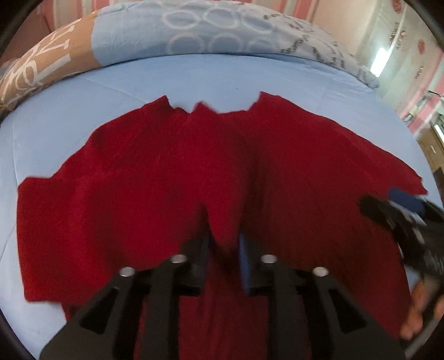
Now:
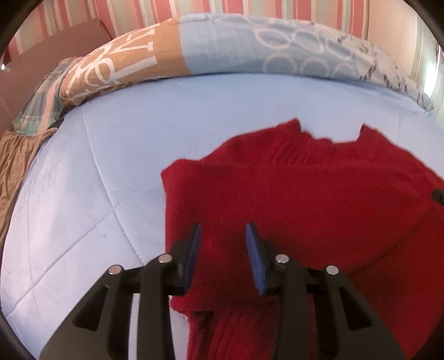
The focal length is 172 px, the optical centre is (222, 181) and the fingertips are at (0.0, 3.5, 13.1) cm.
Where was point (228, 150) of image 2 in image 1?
[91, 142]
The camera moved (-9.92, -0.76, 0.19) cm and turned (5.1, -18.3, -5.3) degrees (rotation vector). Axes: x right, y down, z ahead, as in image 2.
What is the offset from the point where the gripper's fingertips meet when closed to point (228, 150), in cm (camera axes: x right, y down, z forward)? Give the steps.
Same point in image 1: (91, 142)
Lens distortion: too large to triangulate
Depth ≈ 19.7 cm
Right of the camera = (x − centre x) × depth ÷ focal length = (228 − 222) × 19.7 ÷ 172 = 0.7 cm
Down from the camera = (y − centre y) × depth ÷ focal length = (150 − 181) × 19.7 ÷ 172 = -3.6 cm
From the fingertips = (right, down, depth) − fingertips = (0.7, -3.6, 19.7) − (0.0, 3.5, 13.1) = (0.7, -7.1, 6.6) cm
If I closed now, would that point be between the fingertips? no
